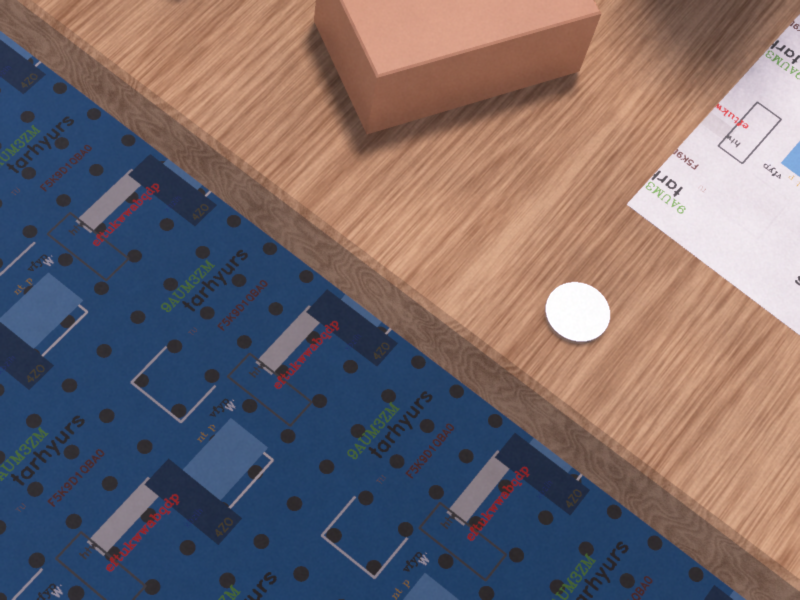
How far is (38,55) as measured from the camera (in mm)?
484

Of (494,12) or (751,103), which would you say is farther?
(751,103)

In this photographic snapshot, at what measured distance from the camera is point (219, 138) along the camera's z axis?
0.449 m

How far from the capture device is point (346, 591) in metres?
1.198

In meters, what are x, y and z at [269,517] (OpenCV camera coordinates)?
(-0.104, 0.173, 1.217)

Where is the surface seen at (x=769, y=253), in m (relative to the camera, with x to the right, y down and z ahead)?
(0.109, -0.014, 0.453)

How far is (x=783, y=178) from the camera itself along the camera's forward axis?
46.5 centimetres

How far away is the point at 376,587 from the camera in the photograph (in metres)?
1.202

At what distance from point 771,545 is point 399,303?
0.123 meters

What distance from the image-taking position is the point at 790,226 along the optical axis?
0.458 metres

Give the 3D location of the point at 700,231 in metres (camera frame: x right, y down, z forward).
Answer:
(0.089, -0.020, 0.453)

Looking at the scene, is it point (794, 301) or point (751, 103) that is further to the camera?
point (751, 103)

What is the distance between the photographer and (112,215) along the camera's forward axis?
1319 mm

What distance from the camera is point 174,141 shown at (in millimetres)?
464

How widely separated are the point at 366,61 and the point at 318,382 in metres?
0.854

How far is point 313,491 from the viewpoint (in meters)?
1.231

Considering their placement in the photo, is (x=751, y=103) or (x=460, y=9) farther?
(x=751, y=103)

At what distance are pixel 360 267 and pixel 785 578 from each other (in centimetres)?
14.6

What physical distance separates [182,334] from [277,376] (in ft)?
0.286

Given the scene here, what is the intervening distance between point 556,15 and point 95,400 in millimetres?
867

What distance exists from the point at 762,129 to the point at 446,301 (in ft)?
0.388
